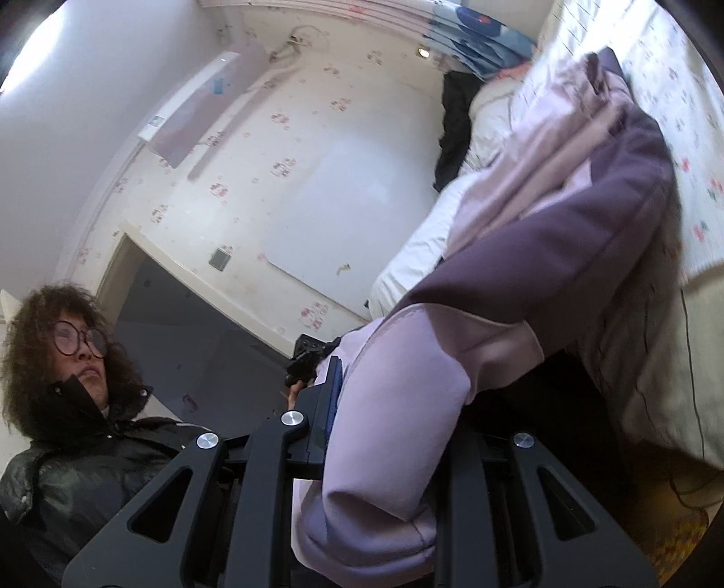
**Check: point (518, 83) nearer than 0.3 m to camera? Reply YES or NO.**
NO.

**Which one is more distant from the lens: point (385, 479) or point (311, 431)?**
Of the two, point (385, 479) and point (311, 431), the farther is point (311, 431).

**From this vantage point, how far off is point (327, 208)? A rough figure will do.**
The z-distance from the camera to point (327, 208) is 1.20 m.

